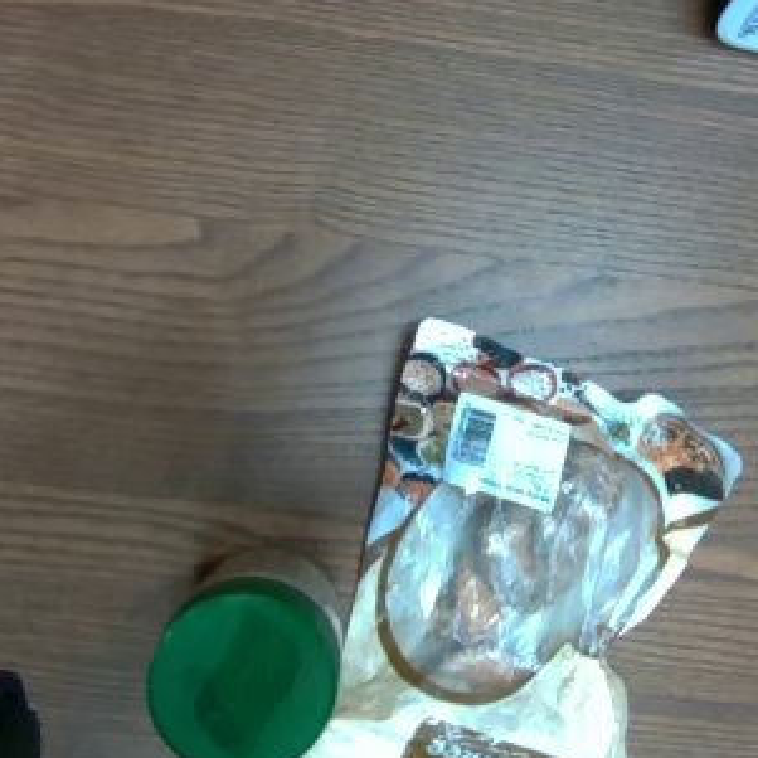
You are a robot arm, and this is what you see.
Quick check: the barcode label at (x=512, y=441) wider than 0.1 m? no
At what distance from the camera does the barcode label at (x=512, y=441) appear? Tell me briefly. It's roughly 0.34 m from the lens.
